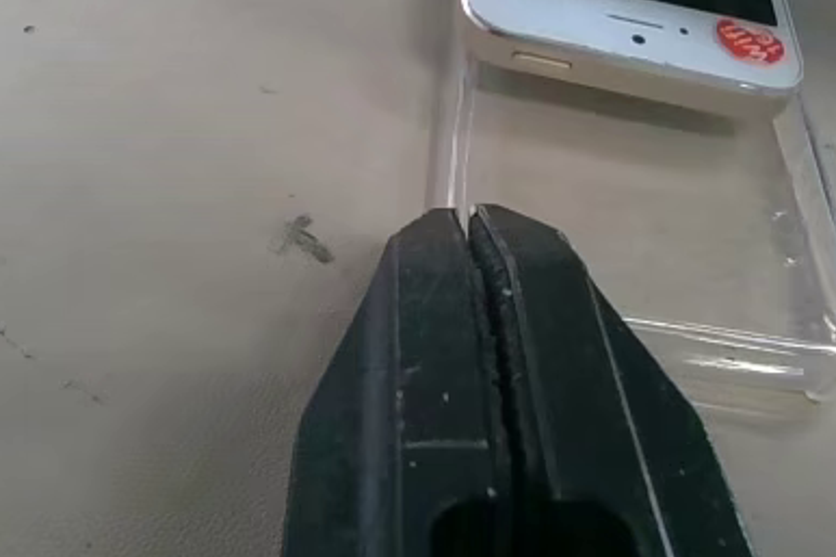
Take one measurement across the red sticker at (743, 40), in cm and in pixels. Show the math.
True size ≈ 1.1 cm
Edges: (717, 34), (784, 51)
Apparent size = √((784 - 717)² + (51 - 34)²) = 69 px
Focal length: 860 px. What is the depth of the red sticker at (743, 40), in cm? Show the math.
Depth = focal length · true size / apparent size = 860 · 1.1 / 69 = 13.7 cm
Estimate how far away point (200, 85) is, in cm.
12.5
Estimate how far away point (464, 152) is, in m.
0.12
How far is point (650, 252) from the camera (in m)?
0.12
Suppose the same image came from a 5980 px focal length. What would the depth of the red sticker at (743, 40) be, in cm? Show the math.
Depth = focal length · true size / apparent size = 5980 · 1.1 / 69 = 95.3 cm
